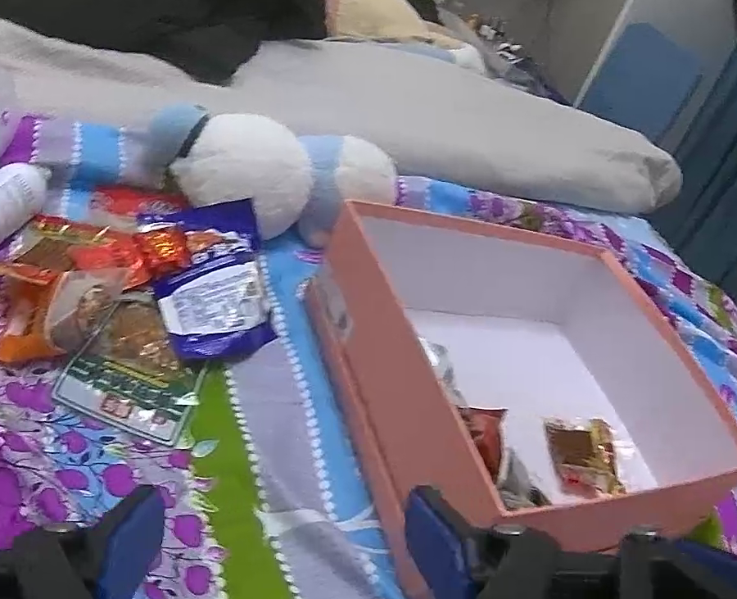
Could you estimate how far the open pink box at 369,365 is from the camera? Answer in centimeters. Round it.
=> 46
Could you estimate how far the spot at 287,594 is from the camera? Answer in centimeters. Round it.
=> 35
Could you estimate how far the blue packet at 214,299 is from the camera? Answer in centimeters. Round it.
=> 49
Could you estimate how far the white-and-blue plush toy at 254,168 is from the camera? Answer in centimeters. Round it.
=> 57
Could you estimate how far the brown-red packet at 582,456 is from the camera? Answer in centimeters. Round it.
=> 55
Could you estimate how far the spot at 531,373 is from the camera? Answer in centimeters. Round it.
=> 63
